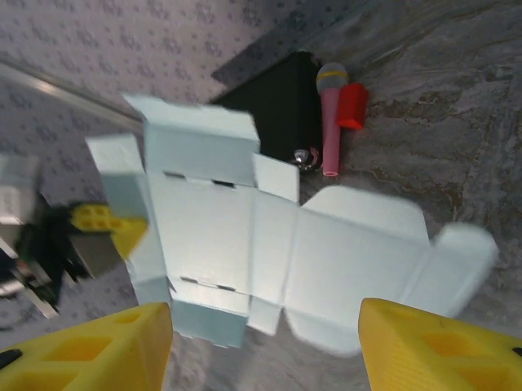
Destination is the red block at x=351, y=112. Moving the paper box at x=232, y=252 there: closer to the camera or farther from the camera? Answer: Farther.
Looking at the gripper camera image, is the red block at x=351, y=112 wider than 0.07 m? Answer: No.
Which is it for the paper box at x=232, y=252 to reach the pink microphone-shaped toy: farther from the camera, or closer to it? Answer: Farther.
To get to the red block at x=351, y=112 in this view, which way must the paper box at x=232, y=252 slide, left or right? Answer: Right.
To drag the paper box at x=232, y=252 across to the red block at x=351, y=112, does it go up or down in the image? Answer: Up.
Versus the paper box at x=232, y=252, is the pink microphone-shaped toy further right or further left in the image? Answer: Right.
